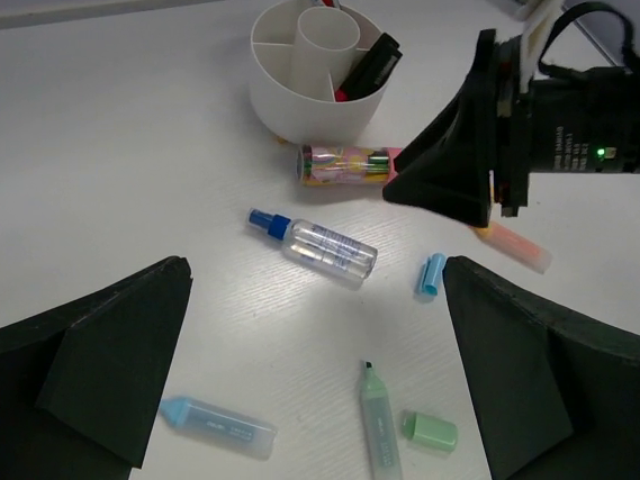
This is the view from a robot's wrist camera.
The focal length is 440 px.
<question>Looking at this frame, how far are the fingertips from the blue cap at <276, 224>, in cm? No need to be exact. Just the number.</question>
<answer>27</answer>
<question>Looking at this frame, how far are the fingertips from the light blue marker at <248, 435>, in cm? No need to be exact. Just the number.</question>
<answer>26</answer>
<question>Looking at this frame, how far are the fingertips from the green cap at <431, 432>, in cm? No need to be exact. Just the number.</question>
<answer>29</answer>
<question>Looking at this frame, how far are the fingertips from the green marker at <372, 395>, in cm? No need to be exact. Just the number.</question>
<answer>27</answer>
